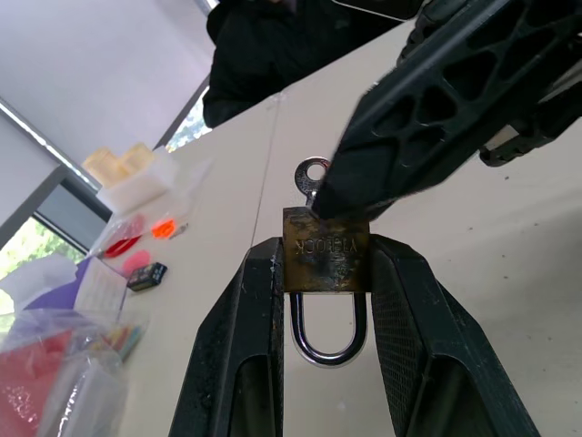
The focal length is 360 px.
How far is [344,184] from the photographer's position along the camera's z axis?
0.09m

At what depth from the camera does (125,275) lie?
1.446 feet

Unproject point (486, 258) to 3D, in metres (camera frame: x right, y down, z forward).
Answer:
(0.123, 0.024, 0.224)

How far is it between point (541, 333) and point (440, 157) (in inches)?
6.35

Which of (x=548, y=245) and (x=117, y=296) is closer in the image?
(x=548, y=245)

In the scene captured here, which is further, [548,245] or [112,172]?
[112,172]

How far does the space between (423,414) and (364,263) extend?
3.9 centimetres

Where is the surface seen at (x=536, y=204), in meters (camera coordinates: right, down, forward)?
(0.160, -0.010, 0.231)

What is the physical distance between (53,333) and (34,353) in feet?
0.07

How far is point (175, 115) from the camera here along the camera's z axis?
1164 mm

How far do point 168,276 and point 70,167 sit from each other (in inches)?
23.45

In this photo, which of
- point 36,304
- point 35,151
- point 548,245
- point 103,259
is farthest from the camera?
point 35,151

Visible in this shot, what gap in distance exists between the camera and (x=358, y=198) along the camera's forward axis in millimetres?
91

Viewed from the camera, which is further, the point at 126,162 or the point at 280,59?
the point at 280,59

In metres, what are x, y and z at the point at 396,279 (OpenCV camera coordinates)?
(0.021, 0.012, 0.071)

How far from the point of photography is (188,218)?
49.5cm

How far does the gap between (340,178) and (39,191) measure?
877 millimetres

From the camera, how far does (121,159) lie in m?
0.59

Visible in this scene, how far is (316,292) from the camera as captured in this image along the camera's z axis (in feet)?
0.32

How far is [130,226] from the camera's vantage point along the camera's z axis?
0.54 meters

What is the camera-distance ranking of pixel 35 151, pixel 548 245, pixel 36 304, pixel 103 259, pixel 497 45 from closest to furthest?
pixel 497 45
pixel 548 245
pixel 36 304
pixel 103 259
pixel 35 151

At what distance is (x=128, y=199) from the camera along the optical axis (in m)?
0.60

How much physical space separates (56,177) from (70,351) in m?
0.64
